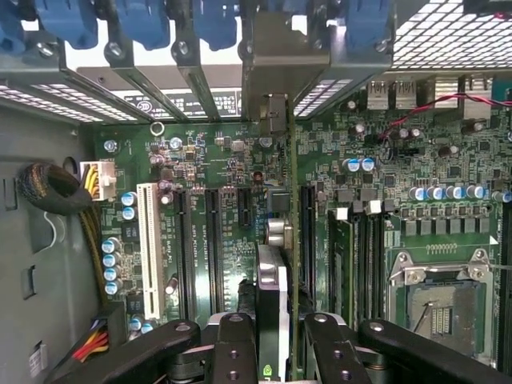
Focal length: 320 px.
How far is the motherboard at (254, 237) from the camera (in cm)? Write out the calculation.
True span ≈ 27.3 cm
Edge pixels: (102, 237), (501, 237)
Span in pixels = 501 − 102 = 399 px
Distance from the camera = focal length × true span ÷ span in pixels = 320 × 27.3 ÷ 399 = 21.9 cm
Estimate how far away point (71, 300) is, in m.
0.18
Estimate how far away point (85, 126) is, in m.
0.20
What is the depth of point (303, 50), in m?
0.10
